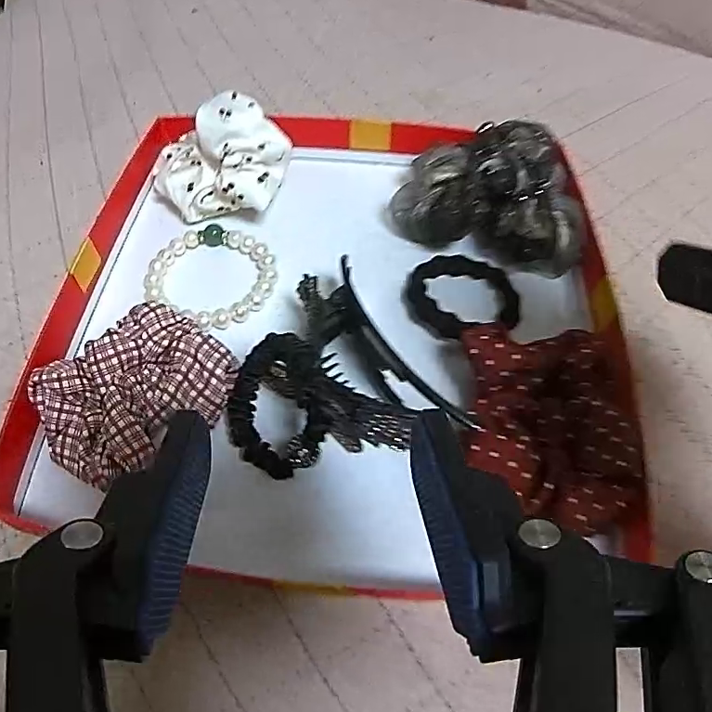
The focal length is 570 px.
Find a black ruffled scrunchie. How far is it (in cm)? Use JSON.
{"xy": [288, 354], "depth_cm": 22.6}
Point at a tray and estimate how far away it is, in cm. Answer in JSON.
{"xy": [344, 525], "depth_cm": 21.0}
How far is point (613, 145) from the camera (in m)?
0.38
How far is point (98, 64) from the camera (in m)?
0.48
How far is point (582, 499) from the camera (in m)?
0.18
